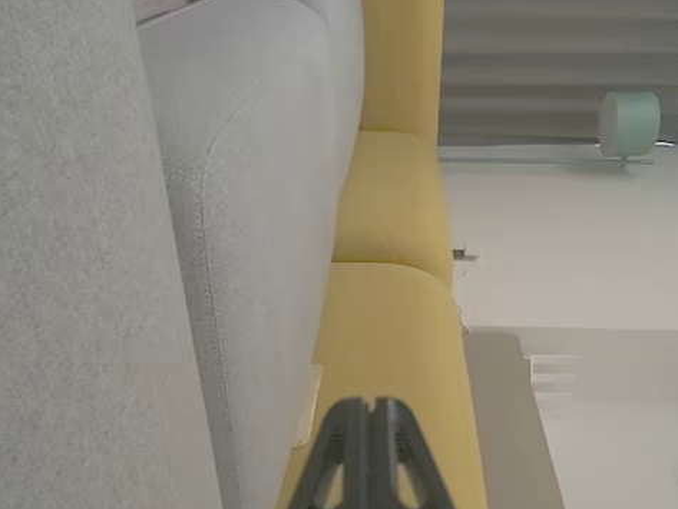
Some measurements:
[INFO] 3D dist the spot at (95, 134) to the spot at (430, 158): 249 cm.
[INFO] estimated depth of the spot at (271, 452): 84 cm.
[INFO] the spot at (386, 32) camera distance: 285 cm.
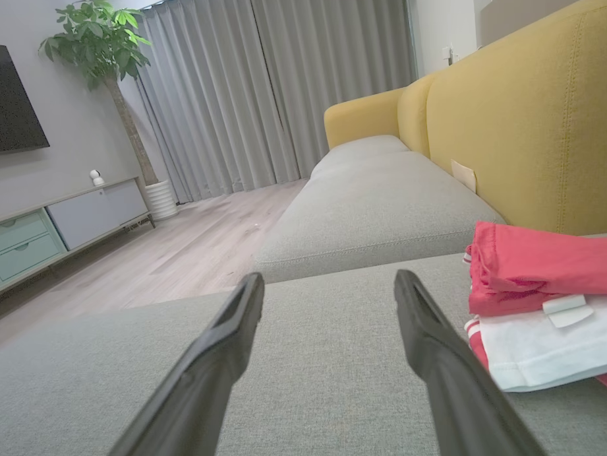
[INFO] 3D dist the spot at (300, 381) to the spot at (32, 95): 336 cm.
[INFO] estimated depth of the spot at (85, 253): 286 cm.
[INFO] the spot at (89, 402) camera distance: 31 cm.
